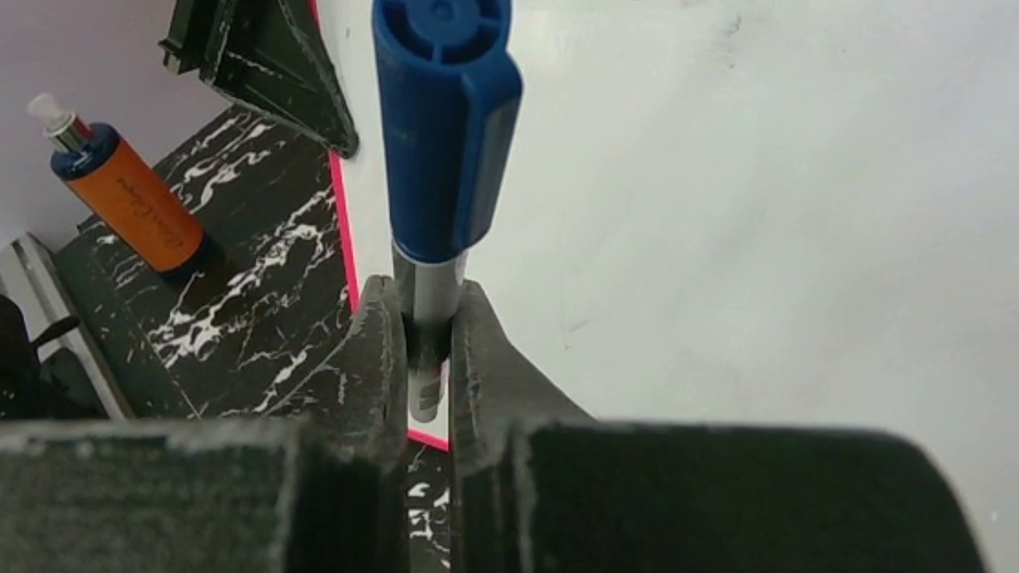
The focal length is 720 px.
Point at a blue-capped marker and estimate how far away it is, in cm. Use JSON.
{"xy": [452, 85], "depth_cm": 6.8}
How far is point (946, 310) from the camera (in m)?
0.250
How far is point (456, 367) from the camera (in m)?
0.108
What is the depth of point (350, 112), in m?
0.355
